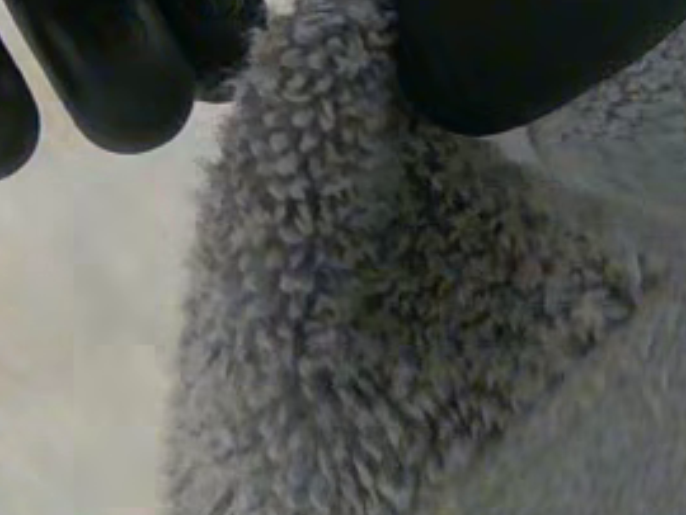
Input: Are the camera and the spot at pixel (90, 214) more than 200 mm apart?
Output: yes
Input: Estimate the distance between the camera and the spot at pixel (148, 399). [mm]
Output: 554
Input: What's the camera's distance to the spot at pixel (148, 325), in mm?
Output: 557
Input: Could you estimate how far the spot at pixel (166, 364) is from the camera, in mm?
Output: 557
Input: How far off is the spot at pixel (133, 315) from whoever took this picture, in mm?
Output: 556
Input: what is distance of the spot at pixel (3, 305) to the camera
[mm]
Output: 545
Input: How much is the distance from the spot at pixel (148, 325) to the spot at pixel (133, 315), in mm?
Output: 10
